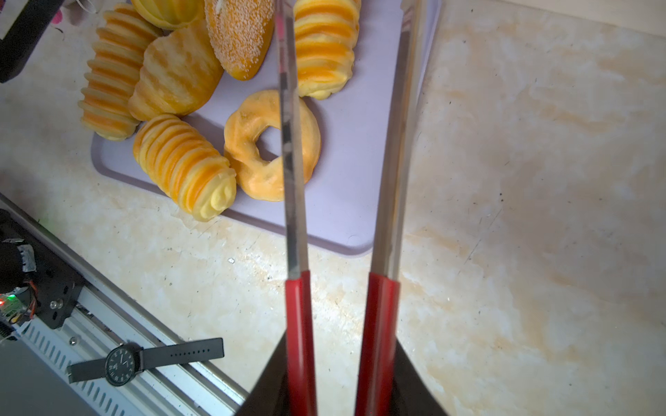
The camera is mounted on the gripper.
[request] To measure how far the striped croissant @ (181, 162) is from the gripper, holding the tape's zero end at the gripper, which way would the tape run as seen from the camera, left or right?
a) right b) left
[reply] b
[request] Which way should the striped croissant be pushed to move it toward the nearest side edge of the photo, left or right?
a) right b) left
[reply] b
